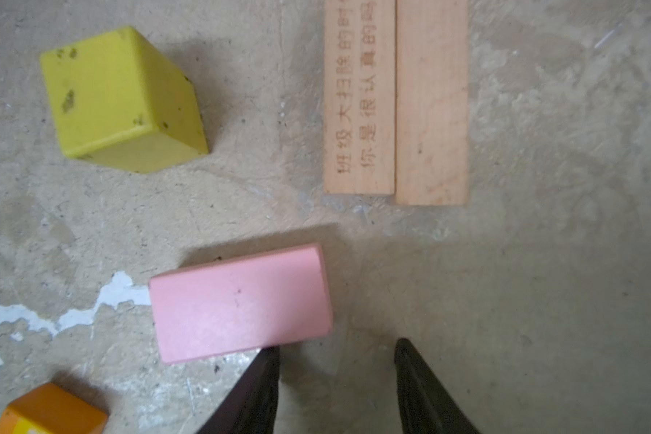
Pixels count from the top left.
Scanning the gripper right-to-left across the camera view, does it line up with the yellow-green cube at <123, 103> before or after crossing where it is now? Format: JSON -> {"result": "after"}
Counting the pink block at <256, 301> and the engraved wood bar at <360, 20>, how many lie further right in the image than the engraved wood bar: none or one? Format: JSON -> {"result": "none"}
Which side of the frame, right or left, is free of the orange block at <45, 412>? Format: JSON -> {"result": "right"}
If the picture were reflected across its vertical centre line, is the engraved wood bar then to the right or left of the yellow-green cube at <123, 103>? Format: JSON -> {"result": "left"}
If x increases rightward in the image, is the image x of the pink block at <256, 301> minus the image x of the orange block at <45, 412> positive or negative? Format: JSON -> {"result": "positive"}
